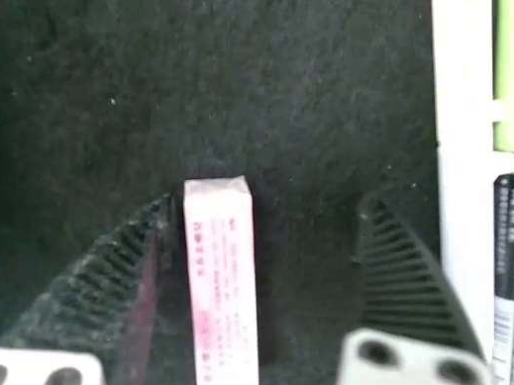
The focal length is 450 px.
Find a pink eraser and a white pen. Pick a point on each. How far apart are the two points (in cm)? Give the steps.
Pink eraser: pixel (220, 287), depth ~ 11.5 cm
White pen: pixel (461, 48), depth ~ 11.0 cm
Gap across the image ~ 8.4 cm
Depth gap = 11.5 - 11.0 = 0.5 cm
Total distance = sqrt(gap across the image**2 + depth gap**2) = sqrt(8.4**2 + 0.5**2) = 8.4 cm
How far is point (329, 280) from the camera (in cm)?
12.6
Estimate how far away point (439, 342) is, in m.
0.080
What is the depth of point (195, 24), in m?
0.112
